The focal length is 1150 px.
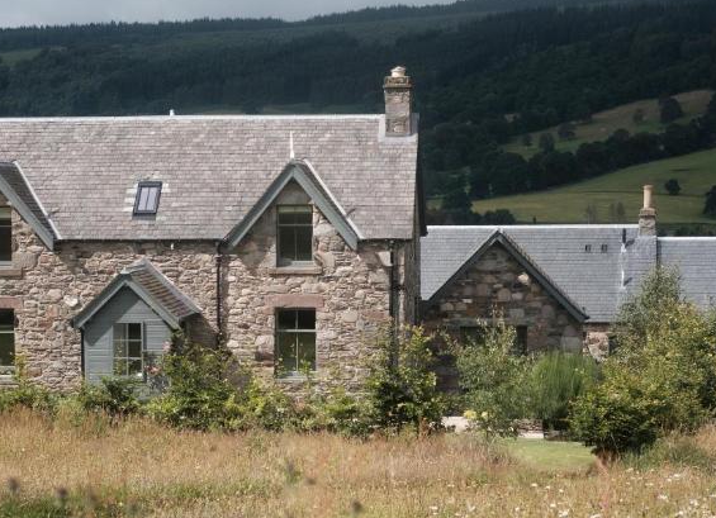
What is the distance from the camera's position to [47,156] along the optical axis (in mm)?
28192

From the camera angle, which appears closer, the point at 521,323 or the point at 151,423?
the point at 151,423

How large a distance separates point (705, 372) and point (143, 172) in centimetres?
1364

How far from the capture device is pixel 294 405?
24546 mm

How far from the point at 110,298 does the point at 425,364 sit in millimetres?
7182

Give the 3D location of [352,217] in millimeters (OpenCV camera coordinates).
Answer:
(-119, -943, 25949)

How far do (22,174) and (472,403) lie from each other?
1233 centimetres

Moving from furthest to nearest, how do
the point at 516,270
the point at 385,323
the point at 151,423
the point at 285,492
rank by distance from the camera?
the point at 516,270 → the point at 385,323 → the point at 151,423 → the point at 285,492

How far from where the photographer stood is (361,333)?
25755 millimetres

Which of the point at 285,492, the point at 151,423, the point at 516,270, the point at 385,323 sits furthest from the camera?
the point at 516,270

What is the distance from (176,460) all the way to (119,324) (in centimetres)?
1014

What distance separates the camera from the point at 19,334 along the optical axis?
87.6 ft

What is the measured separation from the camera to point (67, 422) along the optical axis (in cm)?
2028

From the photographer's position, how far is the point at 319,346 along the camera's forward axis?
2603cm

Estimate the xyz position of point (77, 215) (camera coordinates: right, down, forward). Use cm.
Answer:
(-658, -101, 2679)

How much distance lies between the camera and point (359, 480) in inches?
551

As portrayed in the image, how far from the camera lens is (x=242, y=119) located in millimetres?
28724

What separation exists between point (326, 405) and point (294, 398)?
3947mm

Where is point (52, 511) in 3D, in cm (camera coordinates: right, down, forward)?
(-327, 270, 1215)

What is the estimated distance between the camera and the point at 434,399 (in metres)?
21.6

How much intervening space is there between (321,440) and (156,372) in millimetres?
6654

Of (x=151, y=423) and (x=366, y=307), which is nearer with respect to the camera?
(x=151, y=423)

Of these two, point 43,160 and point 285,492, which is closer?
point 285,492
